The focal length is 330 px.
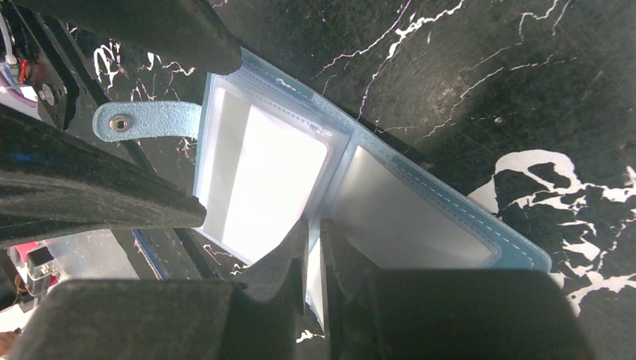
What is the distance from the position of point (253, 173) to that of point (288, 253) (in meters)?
0.06

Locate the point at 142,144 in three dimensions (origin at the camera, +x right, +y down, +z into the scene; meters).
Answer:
(-0.131, -0.029, 0.239)

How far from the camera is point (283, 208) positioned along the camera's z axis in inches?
5.88

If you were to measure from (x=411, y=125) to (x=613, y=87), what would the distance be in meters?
0.05

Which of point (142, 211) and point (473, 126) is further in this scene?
point (473, 126)

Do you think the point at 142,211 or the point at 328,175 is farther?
the point at 328,175

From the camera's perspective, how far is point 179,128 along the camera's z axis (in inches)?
7.17

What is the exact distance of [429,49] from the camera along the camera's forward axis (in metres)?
0.10

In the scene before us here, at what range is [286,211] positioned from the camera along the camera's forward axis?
14.9 cm

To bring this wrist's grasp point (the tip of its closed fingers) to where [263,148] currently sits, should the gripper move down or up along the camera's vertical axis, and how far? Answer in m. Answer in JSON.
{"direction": "up", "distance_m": 0.035}

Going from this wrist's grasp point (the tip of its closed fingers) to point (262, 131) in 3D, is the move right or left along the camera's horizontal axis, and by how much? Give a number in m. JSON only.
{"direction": "left", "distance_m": 0.023}

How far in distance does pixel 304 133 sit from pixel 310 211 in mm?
35

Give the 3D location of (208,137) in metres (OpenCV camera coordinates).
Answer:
(-0.057, -0.023, 0.167)

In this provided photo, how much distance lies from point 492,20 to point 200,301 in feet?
0.33

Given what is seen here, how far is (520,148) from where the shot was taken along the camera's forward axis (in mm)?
98

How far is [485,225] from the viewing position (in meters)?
0.10

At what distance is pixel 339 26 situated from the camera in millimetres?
118

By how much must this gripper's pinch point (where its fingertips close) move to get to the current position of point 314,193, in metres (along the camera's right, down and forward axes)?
(0.000, -0.015, -0.012)

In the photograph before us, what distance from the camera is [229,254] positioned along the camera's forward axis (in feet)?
0.72

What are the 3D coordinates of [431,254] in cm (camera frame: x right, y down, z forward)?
(4.1, 2.6, 11.7)

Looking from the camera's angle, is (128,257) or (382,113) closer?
(382,113)

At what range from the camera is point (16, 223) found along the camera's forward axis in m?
0.08

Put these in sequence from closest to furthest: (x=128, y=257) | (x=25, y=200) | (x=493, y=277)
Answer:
(x=493, y=277) → (x=25, y=200) → (x=128, y=257)

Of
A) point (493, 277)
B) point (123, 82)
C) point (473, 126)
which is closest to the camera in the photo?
point (493, 277)

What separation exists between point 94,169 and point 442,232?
0.10 meters

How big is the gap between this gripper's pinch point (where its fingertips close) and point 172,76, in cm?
12.2

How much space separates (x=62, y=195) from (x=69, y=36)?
0.25 metres
